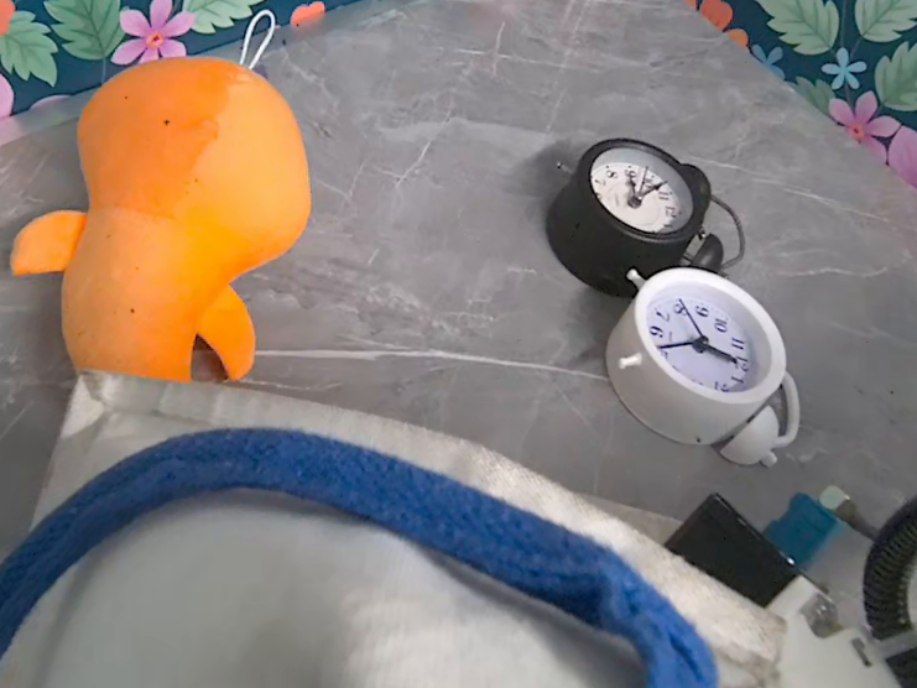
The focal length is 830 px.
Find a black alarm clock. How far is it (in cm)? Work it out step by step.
Position in the image: (629, 209)
Opposite edges: (549, 238), (709, 189)
Apparent size = √((709 − 549)² + (238 − 189)²) = 167 px
Physical size ≈ 10.1 cm
Depth = focal length × physical size / apparent size = 830 × 10.1 / 167 = 50.2 cm
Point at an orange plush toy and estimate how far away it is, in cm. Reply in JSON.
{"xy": [191, 136], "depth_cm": 40.0}
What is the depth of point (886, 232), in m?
0.594
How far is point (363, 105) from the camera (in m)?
0.584
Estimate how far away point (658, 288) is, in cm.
46.1
